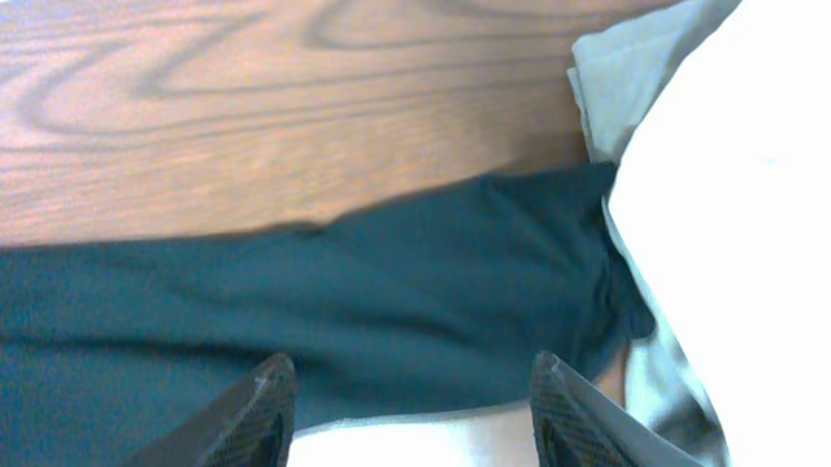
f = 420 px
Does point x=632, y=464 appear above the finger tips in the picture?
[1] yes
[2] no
2

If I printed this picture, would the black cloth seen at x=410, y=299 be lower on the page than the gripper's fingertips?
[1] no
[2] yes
1

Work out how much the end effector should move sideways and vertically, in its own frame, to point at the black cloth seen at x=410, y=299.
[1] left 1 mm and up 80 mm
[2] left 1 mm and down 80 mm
2

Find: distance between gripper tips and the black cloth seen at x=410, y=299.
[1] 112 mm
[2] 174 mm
2

